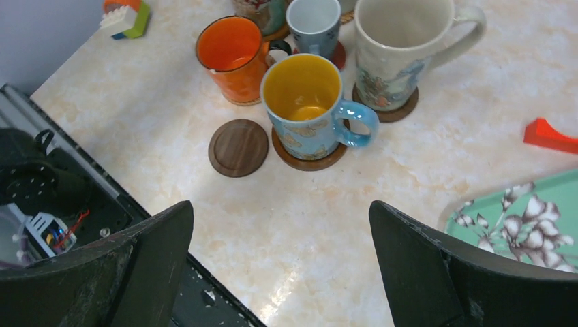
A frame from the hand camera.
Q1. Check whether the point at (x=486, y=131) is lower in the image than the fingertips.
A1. no

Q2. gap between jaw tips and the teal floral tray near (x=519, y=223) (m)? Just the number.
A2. 0.330

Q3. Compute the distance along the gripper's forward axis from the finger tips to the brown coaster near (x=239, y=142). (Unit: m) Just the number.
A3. 0.220

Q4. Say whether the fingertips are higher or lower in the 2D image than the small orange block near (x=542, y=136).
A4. lower

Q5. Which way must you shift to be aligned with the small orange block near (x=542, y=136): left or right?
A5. right

